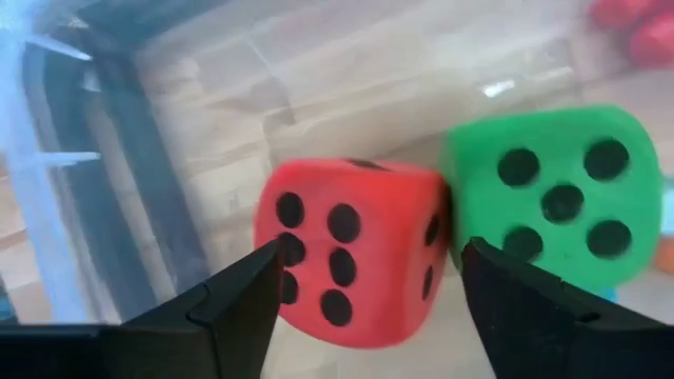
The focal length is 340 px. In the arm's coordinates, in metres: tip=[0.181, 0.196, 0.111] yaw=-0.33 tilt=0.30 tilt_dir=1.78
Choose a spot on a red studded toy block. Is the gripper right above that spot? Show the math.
Red studded toy block: pixel (352, 212)
Going straight down, the gripper lands at: (376, 233)
Gap right in the picture ≈ -0.010 m
Gap up in the picture ≈ 0.008 m
Picture right, in the arm's axes = (cos(yaw), sin(yaw)) = (cos(-0.33), sin(-0.33)) = (0.946, -0.324)
Picture up, in the arm's axes = (-sin(yaw), cos(yaw)) = (0.324, 0.946)
Move = gap right × picture right + gap up × picture up = -0.010 × (0.946, -0.324) + 0.008 × (0.324, 0.946) = (-0.007, 0.011) m
Target = tip + move = (0.181, 0.196) + (-0.007, 0.011) = (0.174, 0.207) m
Length of the move = √((-0.007)² + 0.011²) = 0.013 m
Lined up (within 0.02 m)? 0.013 < 0.02, so yes
